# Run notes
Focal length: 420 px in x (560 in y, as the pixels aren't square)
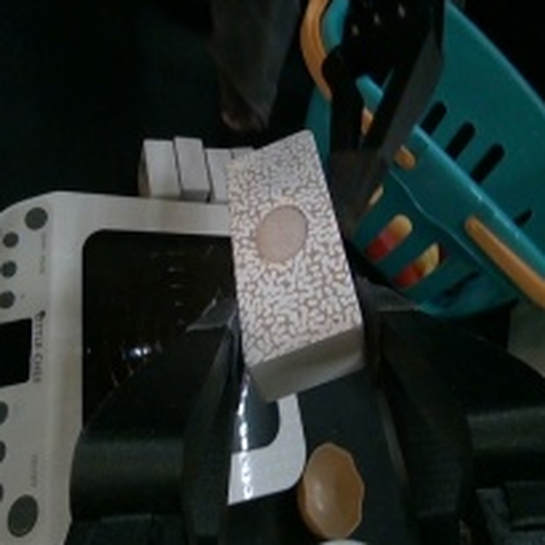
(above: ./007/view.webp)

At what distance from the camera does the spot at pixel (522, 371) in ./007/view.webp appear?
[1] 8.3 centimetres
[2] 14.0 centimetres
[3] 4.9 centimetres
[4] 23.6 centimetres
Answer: [1] 8.3 centimetres
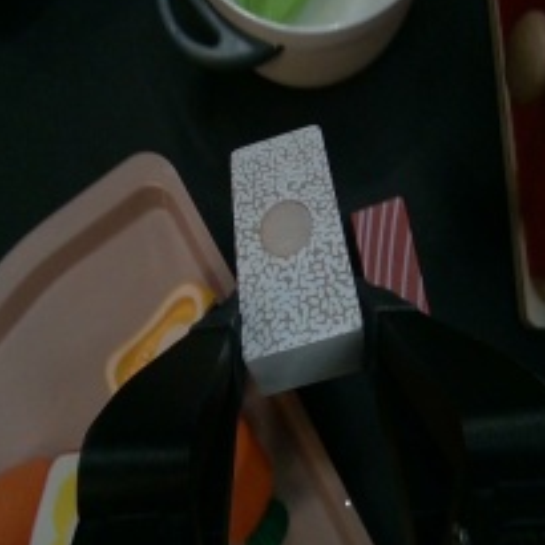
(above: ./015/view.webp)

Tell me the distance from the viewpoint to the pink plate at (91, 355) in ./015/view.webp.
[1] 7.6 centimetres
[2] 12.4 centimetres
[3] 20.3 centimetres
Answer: [3] 20.3 centimetres
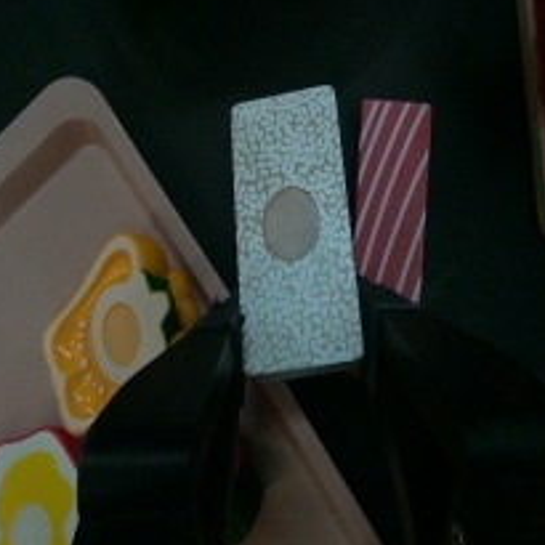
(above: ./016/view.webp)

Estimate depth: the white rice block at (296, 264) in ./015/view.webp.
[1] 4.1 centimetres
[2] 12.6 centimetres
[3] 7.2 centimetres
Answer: [2] 12.6 centimetres
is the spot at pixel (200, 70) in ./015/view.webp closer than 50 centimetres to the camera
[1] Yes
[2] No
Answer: [1] Yes
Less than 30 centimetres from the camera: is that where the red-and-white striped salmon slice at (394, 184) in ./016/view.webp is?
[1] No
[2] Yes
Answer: [2] Yes
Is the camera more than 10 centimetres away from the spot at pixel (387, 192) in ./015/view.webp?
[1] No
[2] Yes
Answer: [2] Yes
